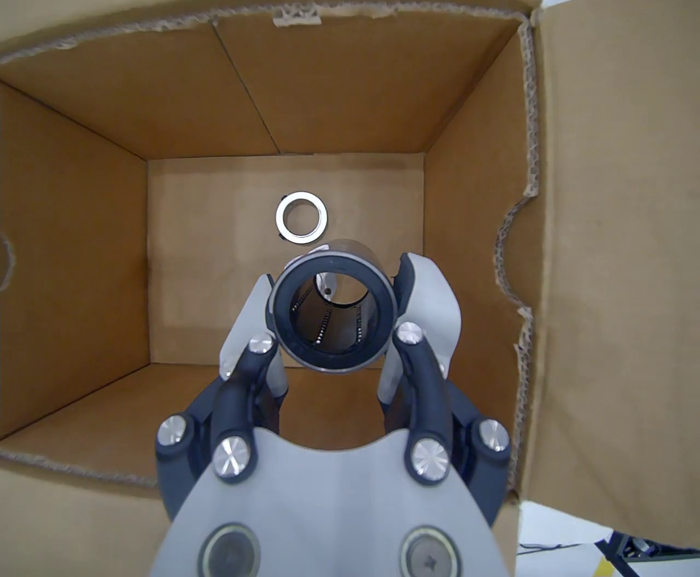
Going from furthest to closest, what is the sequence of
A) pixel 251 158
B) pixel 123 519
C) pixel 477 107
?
pixel 251 158
pixel 477 107
pixel 123 519

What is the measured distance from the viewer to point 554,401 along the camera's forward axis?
106mm

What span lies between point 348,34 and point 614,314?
174 mm

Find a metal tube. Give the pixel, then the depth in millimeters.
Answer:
[283, 321], 101 millimeters

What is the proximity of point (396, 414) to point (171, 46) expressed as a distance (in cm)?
20.1

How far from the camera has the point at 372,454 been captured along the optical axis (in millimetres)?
57

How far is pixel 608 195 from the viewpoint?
92mm

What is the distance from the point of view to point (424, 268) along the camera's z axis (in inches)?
4.22

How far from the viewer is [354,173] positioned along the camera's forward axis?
0.259 m

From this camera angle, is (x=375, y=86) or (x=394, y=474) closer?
(x=394, y=474)

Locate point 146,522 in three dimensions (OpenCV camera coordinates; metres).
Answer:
(-0.094, 0.118, 0.116)

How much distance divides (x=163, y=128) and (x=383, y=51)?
0.603 ft

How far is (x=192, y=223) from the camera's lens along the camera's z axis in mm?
268

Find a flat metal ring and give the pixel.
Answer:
(324, 217)

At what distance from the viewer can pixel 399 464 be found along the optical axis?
0.055 m

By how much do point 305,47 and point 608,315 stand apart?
0.189m

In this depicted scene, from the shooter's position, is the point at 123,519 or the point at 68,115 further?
the point at 68,115

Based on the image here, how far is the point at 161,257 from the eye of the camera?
27.2 centimetres

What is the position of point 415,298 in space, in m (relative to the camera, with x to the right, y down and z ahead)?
(0.028, 0.006, 0.095)
